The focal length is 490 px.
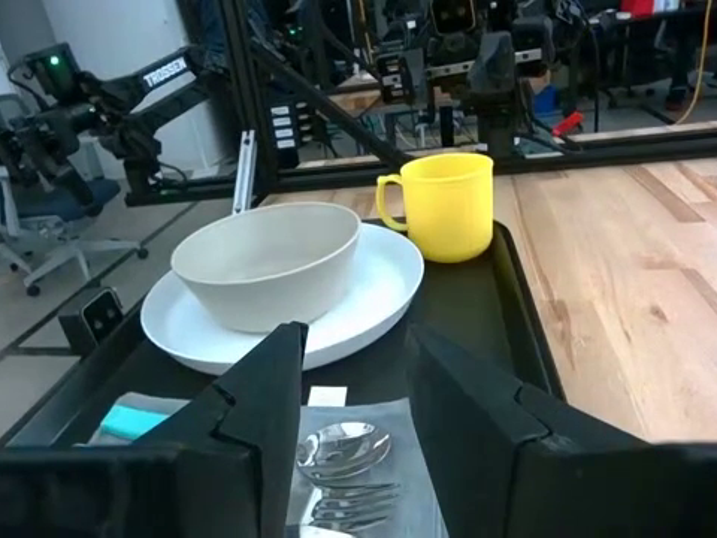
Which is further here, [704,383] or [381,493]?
[704,383]

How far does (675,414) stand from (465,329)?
14.0cm

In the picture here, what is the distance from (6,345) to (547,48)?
259.5cm

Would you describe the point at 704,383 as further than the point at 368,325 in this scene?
No

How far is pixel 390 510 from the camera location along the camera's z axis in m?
0.244

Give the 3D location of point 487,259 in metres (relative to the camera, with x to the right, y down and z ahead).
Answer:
(0.122, -0.009, 0.477)

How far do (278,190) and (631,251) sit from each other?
511 mm

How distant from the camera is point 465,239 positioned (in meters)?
0.460

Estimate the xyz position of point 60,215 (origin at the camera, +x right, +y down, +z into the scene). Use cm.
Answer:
(-179.5, -32.1, 277.2)

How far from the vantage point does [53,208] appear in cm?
275.0

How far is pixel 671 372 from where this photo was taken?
1.054 feet

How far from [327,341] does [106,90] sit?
0.629m

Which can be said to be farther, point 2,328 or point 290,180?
point 2,328

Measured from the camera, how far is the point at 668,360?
331mm

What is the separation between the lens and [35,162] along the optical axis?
696 mm

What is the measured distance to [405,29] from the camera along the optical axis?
571 mm

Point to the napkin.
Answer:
(421, 467)

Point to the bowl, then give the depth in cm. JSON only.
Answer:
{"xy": [268, 260], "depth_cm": 49.7}

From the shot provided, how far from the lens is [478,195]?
0.448 metres
